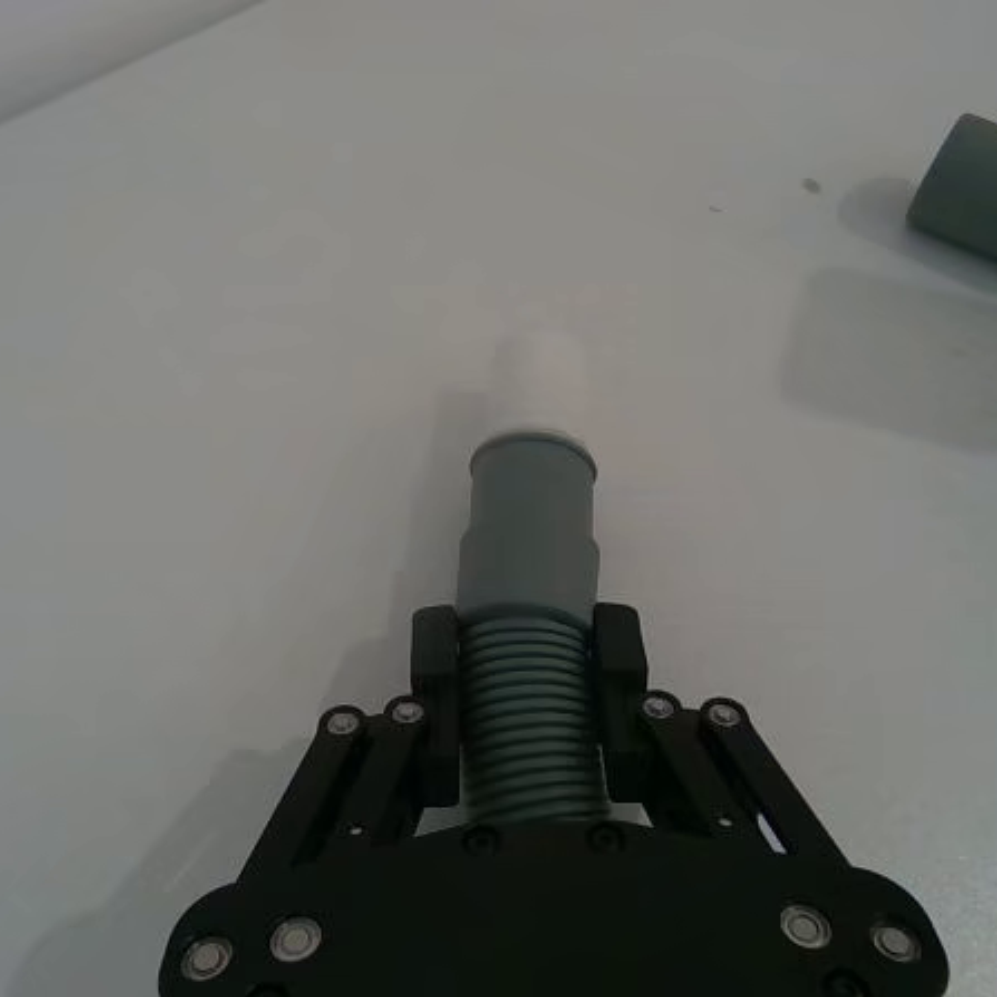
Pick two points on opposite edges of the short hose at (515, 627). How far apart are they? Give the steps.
Physical size ≈ 2.1 cm
Endpoints: (460, 629), (587, 625)
Apparent size = √((587 − 460)² + (629 − 625)²) = 127 px
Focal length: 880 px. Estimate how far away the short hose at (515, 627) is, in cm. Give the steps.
Depth = focal length × physical size / apparent size = 880 × 2.1 / 127 = 14.6 cm
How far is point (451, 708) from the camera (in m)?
0.136
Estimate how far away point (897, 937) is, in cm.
9.1
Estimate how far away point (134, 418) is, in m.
0.166
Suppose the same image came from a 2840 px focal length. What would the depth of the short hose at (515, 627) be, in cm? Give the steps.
Depth = focal length × physical size / apparent size = 2840 × 2.1 / 127 = 47.0 cm
